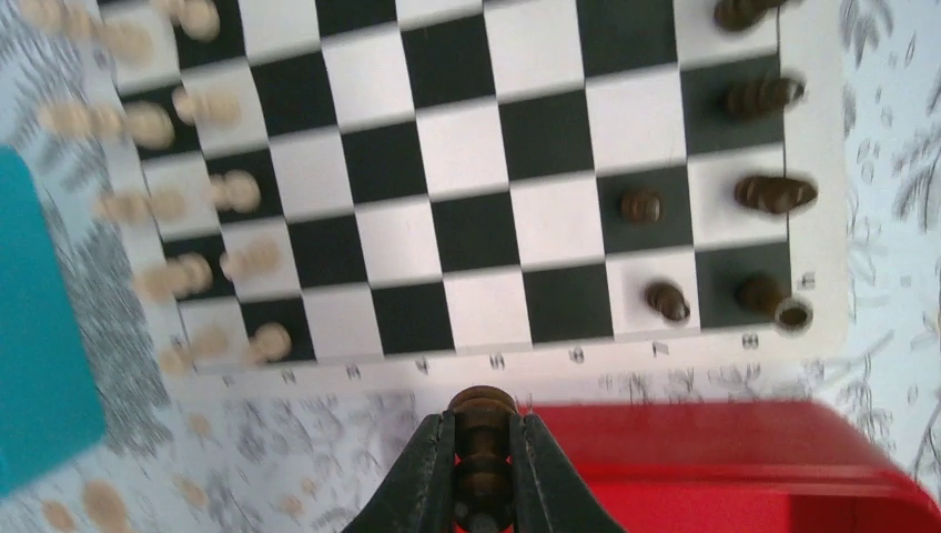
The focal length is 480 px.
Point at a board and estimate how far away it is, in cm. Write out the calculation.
Position in the image: (448, 133)
Endpoints: (186, 197), (843, 184)
Size in pixels = √((843 − 186)² + (197 − 184)²) = 657 px
True size ≈ 29.8 cm
Depth = focal length × true size / size in pixels = 480 × 29.8 / 657 = 21.8 cm
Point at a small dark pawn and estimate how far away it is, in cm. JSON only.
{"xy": [665, 297], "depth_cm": 19.5}
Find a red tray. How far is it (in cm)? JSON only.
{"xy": [762, 466], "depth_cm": 16.7}
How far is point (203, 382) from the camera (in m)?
0.263
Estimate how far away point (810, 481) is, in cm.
15.9
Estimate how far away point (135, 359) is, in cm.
27.0
